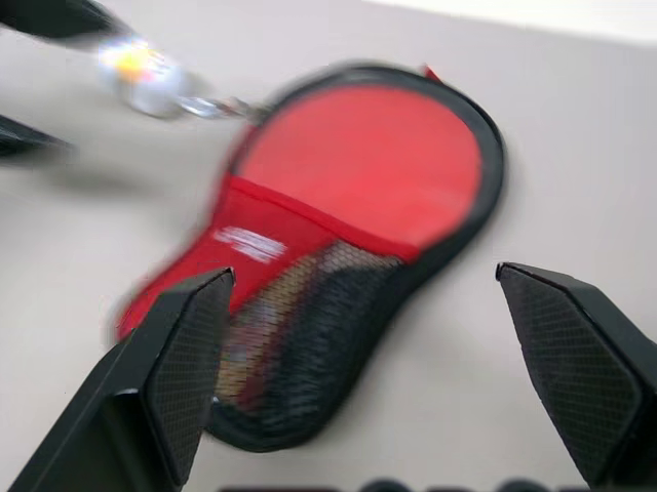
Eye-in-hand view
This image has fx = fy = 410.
**Could you figure out which of the spot at (x=330, y=385) and the spot at (x=596, y=365) is farther away?**
The spot at (x=330, y=385).

**Could you figure out which of the spot at (x=318, y=426) and the spot at (x=104, y=367) is farther away?**
The spot at (x=318, y=426).

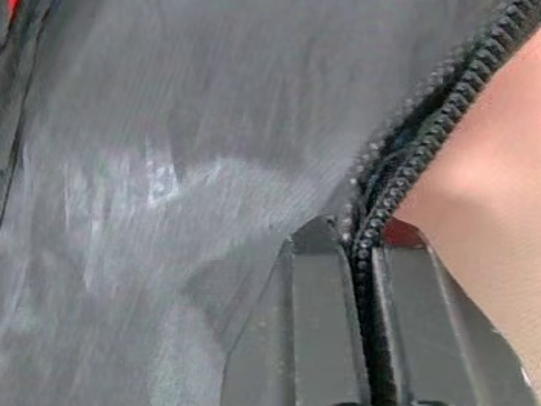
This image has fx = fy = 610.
**Could you figure out which of the spot at (x=160, y=231) and the spot at (x=380, y=319) is farther away?**
The spot at (x=160, y=231).

**Could you figure out which of the spot at (x=114, y=363) and the spot at (x=231, y=362) is farther away?**
The spot at (x=114, y=363).

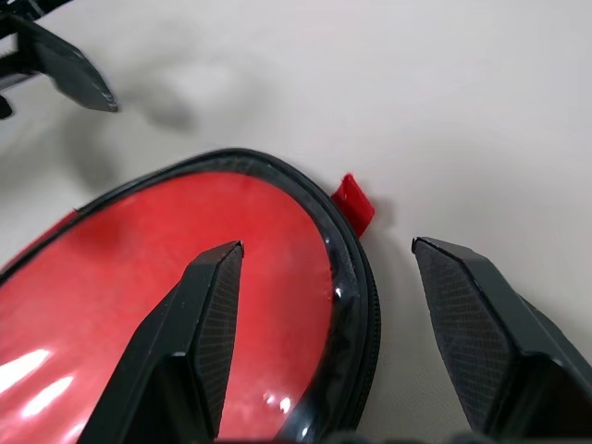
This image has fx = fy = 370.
**Could you figure out which of the spot at (x=92, y=275) and the spot at (x=257, y=128) is farther away?**
The spot at (x=257, y=128).

**Could you figure out which of the spot at (x=458, y=348) and the spot at (x=314, y=193) is farther away?**
The spot at (x=314, y=193).

